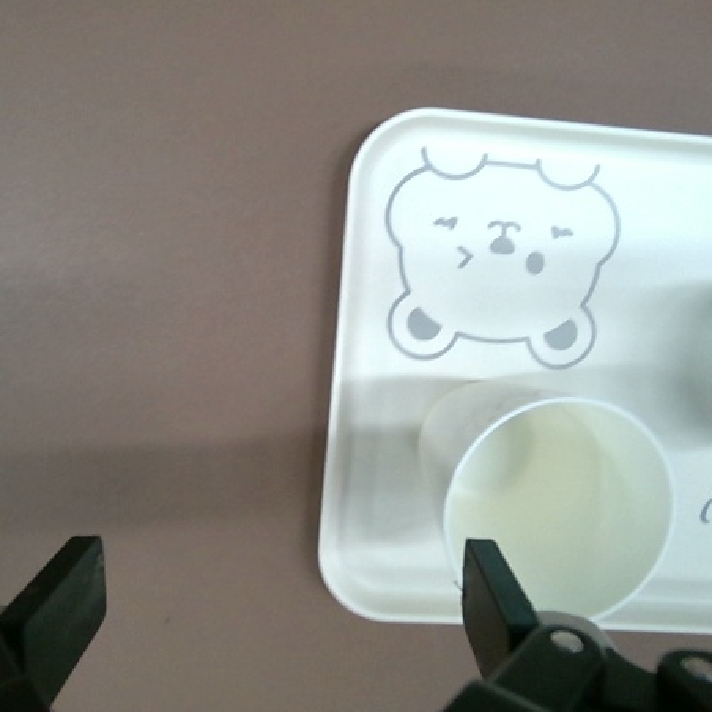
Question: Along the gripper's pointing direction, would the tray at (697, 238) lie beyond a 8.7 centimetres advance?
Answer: Yes.

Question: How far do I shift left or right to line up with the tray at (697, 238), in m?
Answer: Around 0.177 metres right.

